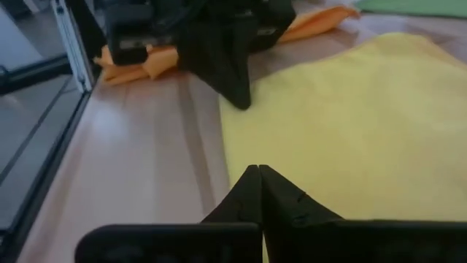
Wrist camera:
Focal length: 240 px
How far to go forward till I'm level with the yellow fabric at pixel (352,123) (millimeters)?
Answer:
Depth-wise, along the approach, the yellow fabric at pixel (352,123) lies in front of the fingers by 65 mm.
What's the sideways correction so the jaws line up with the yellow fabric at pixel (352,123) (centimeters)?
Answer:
For the fingers to line up with the yellow fabric at pixel (352,123), the hand should shift 7.4 cm to the right.
